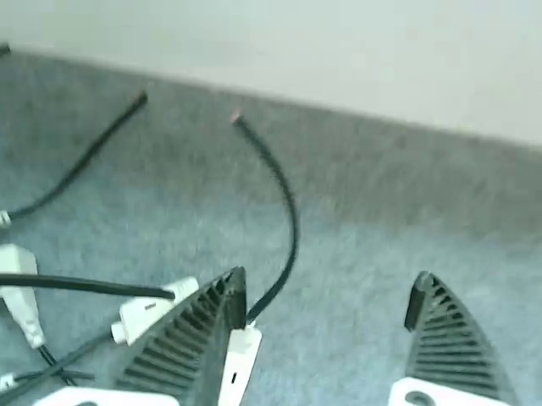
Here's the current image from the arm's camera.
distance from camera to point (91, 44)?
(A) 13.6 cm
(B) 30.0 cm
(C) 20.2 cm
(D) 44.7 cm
B
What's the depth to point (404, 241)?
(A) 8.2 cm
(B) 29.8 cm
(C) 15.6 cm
B
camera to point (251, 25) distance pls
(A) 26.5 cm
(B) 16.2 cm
A
